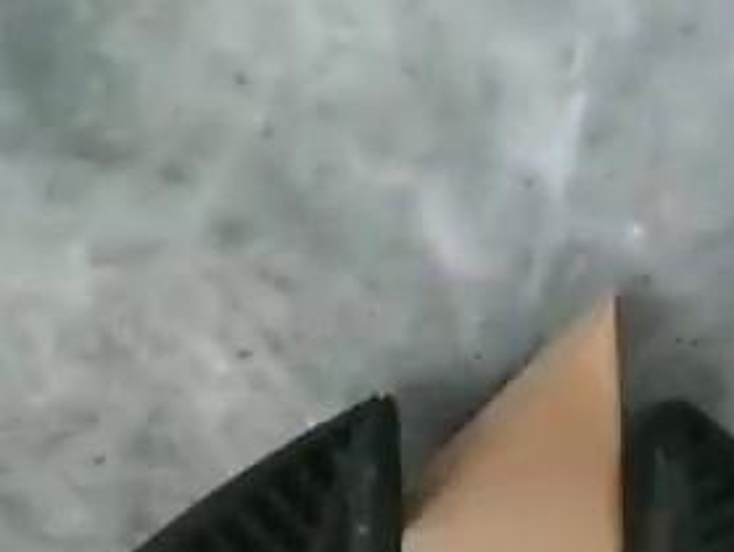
Prompt: What's the range from the camera to the tan triangle @ x=529, y=532, in centimeters? Return JSON.
Response: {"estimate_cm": 12.6}

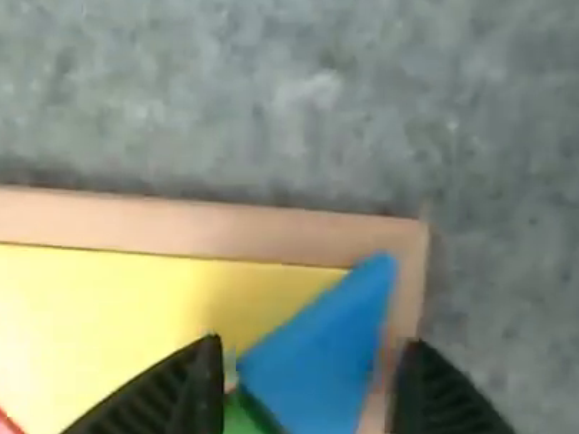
Prompt: What's the range from the camera to the blue triangle @ x=325, y=344, in centimeters? Return JSON.
Response: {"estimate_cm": 12.2}

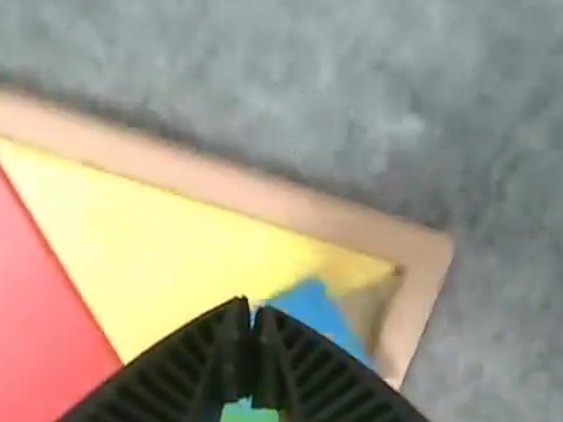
Prompt: What's the range from the camera to the yellow triangle @ x=158, y=248, in centimeters? Return JSON.
Response: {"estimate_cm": 15.5}

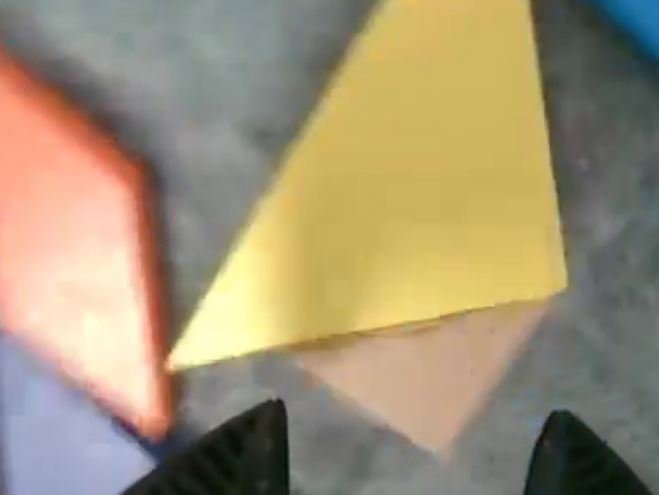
Prompt: What's the range from the camera to the surface at x=206, y=196, in centimeters? Return JSON.
Response: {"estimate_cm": 13.6}

